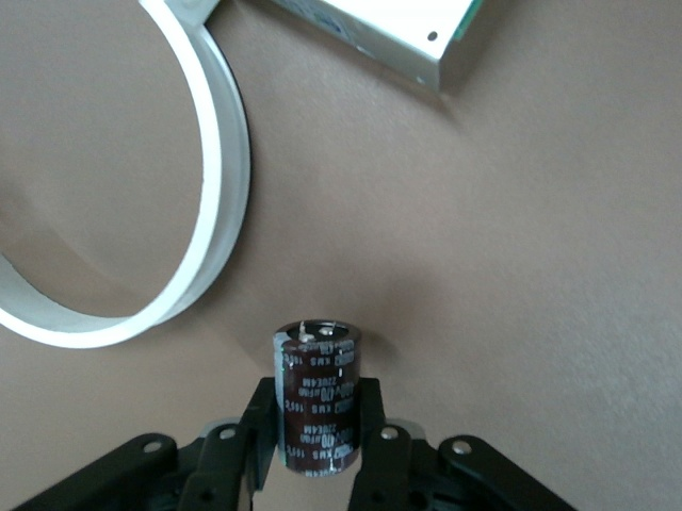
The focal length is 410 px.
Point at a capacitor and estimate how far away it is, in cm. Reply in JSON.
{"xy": [315, 396], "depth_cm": 13.5}
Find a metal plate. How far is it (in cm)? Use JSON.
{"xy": [410, 37], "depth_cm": 11.5}
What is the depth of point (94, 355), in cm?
20.7
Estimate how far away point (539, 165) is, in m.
0.148
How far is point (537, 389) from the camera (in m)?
0.160
